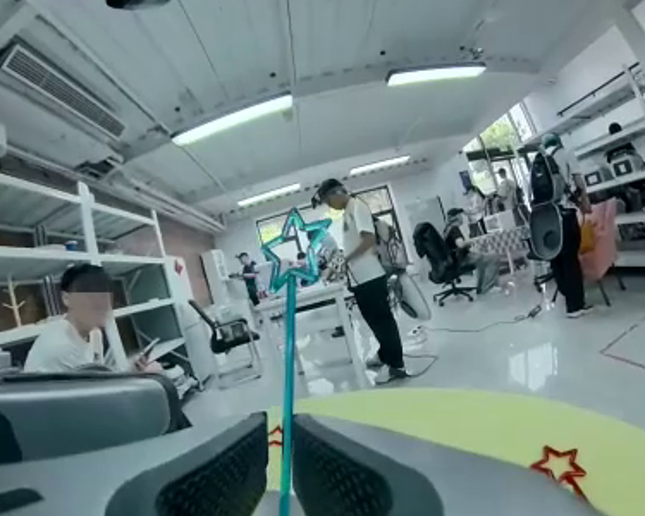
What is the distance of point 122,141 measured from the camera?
233.1 centimetres

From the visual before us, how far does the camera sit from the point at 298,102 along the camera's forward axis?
2685 mm

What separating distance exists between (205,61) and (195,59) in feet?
0.323

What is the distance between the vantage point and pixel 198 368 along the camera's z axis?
252.6 centimetres

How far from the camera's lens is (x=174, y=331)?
2.387 metres

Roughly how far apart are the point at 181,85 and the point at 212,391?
10.228 feet

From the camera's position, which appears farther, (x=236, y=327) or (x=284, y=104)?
(x=236, y=327)

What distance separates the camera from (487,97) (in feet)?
12.062

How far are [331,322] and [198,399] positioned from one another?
1.568 metres

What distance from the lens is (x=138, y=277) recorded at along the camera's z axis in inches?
93.73

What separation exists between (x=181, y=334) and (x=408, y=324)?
2724 mm

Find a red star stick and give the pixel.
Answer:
(558,463)

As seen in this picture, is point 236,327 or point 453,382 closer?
point 453,382

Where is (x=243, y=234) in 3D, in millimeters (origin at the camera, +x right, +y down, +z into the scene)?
(-1515, -467, 4848)

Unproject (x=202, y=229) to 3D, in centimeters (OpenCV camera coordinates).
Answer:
(-249.0, -63.2, 503.2)

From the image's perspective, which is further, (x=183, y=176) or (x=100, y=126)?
(x=183, y=176)

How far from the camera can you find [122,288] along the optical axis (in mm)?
2331

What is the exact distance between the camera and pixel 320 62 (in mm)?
2422
